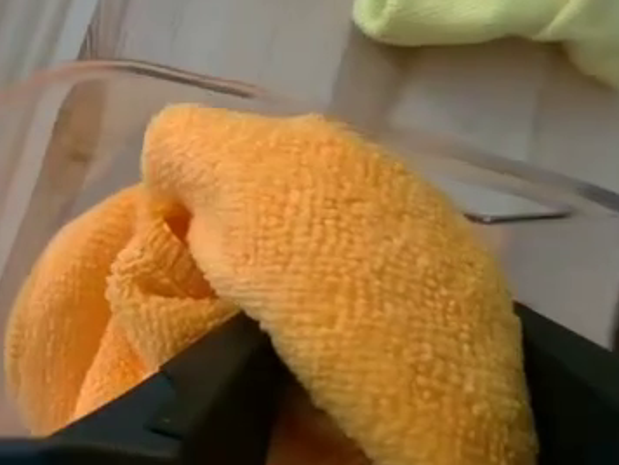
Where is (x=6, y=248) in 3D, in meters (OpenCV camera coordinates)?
(-0.108, 0.006, 0.207)

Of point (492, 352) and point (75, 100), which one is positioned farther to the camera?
point (75, 100)

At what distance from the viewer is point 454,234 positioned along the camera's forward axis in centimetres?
9.1

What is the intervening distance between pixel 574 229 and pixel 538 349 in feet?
0.520

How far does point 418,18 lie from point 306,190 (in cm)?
12.8

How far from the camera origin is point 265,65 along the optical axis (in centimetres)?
22.0

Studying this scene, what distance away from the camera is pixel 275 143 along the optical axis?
0.097 metres

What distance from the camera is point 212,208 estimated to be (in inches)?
3.80

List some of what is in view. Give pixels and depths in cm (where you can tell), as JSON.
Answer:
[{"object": "clear basket", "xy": [599, 211]}, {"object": "orange towel", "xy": [338, 262], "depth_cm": 8.5}]

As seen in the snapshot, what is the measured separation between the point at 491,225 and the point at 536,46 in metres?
0.077

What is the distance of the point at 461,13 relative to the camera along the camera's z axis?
0.635 ft

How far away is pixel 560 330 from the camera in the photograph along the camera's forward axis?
89mm

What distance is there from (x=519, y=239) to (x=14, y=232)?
19.0cm

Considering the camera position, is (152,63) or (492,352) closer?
(492,352)

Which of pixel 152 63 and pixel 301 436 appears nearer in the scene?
pixel 301 436

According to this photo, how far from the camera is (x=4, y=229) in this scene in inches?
8.16

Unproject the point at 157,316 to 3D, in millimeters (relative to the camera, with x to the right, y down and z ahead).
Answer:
(-26, 14, 99)

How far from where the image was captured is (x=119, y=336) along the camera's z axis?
0.365 feet
